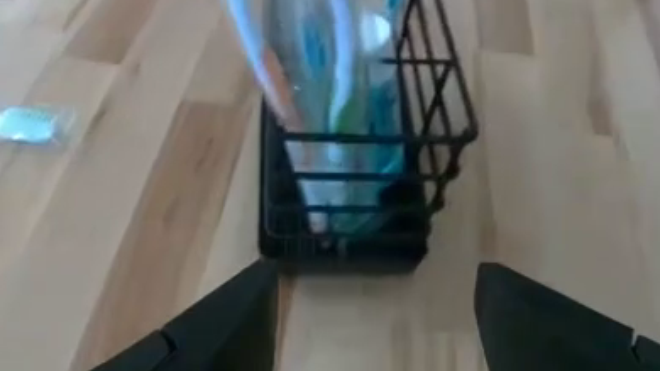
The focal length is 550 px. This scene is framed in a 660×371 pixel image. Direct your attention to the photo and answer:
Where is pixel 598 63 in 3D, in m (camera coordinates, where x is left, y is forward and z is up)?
(-0.187, 0.383, 0.085)

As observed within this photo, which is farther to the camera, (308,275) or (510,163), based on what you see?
(510,163)

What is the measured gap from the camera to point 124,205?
0.917 ft

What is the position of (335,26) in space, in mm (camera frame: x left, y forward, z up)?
(-2, 145, 42)

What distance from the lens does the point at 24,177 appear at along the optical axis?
284 millimetres

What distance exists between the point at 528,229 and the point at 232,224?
0.157 metres

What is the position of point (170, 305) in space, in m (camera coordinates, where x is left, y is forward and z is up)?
(0.074, 0.250, -0.055)

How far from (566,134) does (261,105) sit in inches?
7.40

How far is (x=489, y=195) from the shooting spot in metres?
0.306

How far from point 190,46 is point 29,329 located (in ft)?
0.648

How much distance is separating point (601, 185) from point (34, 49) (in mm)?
353

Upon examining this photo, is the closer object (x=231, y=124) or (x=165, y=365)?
(x=165, y=365)

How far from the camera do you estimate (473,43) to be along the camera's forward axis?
15.09 inches

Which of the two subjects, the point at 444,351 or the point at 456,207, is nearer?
the point at 444,351

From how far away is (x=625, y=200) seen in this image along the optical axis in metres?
0.313

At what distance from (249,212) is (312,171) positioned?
8.3 centimetres

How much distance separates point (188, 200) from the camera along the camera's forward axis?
0.936 ft

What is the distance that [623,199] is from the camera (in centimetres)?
31.3

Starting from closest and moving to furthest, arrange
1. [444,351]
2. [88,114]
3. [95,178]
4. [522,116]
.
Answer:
1. [444,351]
2. [95,178]
3. [88,114]
4. [522,116]

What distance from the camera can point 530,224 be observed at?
0.973 ft

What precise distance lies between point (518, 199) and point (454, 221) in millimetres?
42

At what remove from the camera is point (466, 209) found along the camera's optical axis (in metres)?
0.299

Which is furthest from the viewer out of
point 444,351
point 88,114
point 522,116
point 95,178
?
point 522,116
